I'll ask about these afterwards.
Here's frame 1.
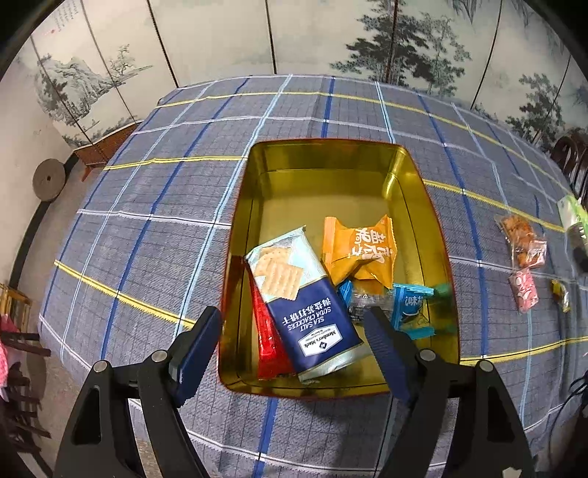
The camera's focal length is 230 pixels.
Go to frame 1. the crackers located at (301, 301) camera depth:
0.168 m
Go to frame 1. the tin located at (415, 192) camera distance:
0.205 m
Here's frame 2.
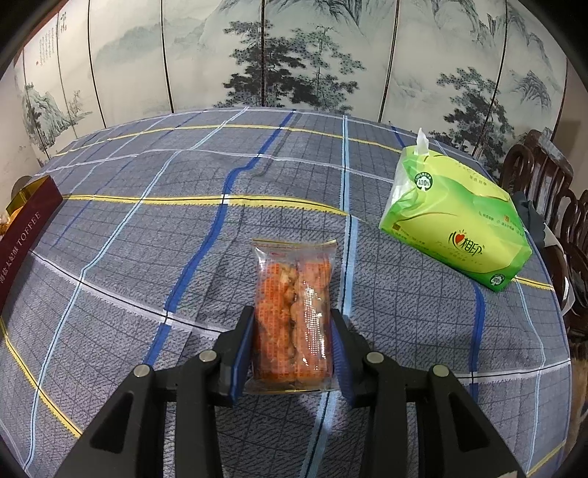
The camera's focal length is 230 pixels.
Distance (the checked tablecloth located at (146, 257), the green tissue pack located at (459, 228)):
0.237 m
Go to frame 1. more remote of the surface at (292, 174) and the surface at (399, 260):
the surface at (292, 174)
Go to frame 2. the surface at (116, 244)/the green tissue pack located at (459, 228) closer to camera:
the green tissue pack located at (459, 228)
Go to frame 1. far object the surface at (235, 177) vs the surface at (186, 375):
the surface at (235, 177)
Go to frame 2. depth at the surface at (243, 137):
0.295 m
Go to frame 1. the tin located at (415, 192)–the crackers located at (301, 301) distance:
0.161 m
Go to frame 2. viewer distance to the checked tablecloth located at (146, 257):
0.152 m
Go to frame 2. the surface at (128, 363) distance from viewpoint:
0.100 m
